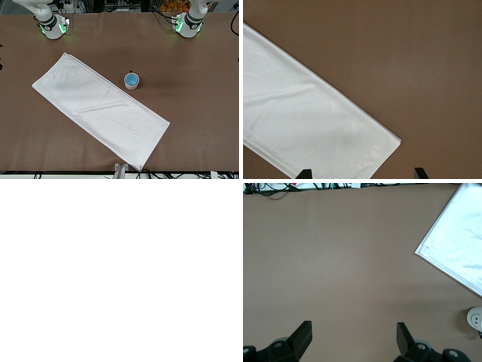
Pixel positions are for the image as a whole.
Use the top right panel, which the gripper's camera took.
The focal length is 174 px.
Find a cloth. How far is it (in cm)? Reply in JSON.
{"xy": [362, 175], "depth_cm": 56.7}
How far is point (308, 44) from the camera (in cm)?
52.8
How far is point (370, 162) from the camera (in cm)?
56.3
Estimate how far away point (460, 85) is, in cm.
53.8
